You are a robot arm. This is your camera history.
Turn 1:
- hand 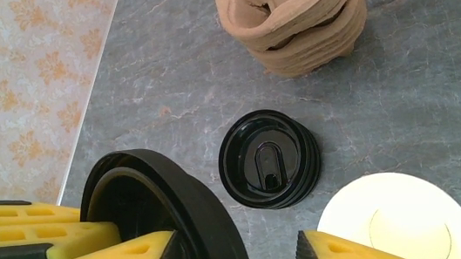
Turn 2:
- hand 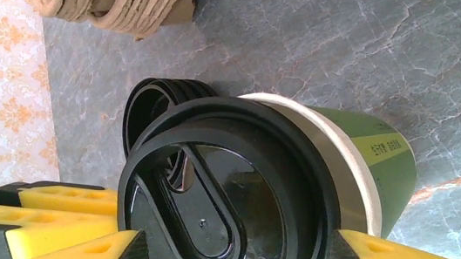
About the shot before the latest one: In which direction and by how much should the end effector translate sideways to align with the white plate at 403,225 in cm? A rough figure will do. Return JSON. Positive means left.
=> {"left_cm": -14}
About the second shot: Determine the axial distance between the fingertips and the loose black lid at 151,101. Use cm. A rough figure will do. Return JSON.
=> {"estimate_cm": 19}
